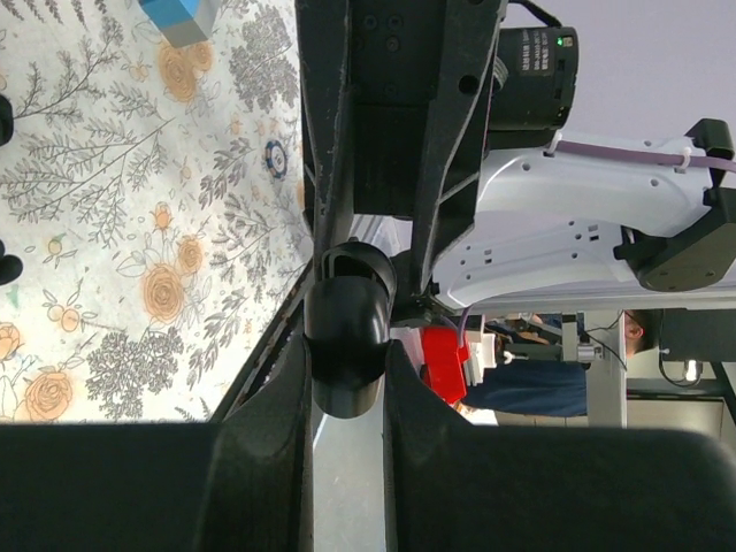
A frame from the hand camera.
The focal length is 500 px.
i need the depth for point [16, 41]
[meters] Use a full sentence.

Looking through the camera, point [16, 41] is about 0.260 meters away.

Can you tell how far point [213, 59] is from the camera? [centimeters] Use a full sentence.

Point [213, 59] lies at roughly 42.7 centimeters from the camera.

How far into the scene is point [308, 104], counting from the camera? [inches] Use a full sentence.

Point [308, 104] sits 7.3 inches from the camera.

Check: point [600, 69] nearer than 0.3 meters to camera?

no

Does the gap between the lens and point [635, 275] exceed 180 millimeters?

yes

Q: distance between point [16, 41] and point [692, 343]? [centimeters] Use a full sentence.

The distance from point [16, 41] to point [692, 343] is 115.1 centimeters.

